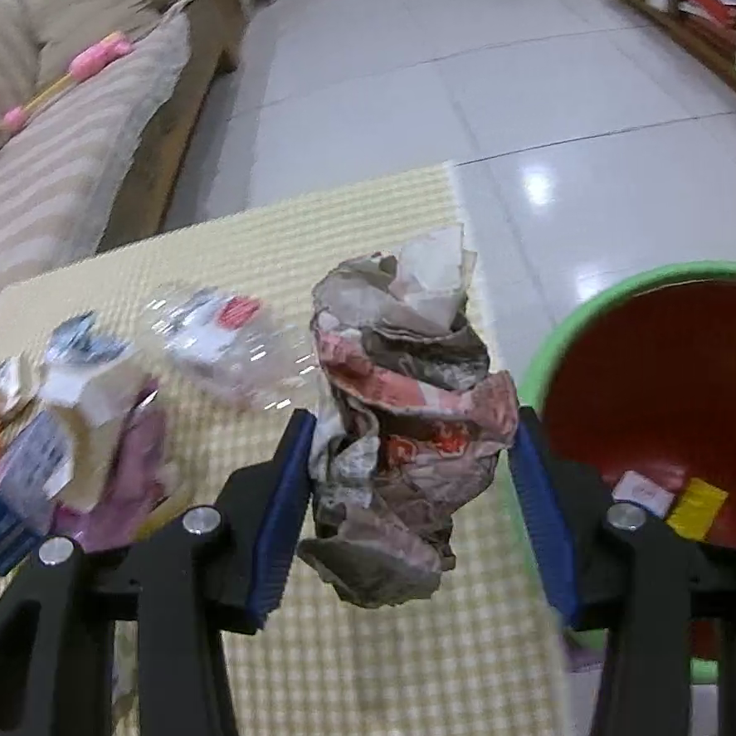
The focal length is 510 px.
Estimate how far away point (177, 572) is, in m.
0.060
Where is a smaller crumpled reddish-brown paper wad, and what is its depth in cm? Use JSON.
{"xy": [409, 428], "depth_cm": 10.3}
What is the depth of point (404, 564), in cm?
9.1
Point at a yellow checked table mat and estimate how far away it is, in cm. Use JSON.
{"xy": [384, 702], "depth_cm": 18.6}
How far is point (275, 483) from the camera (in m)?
0.086
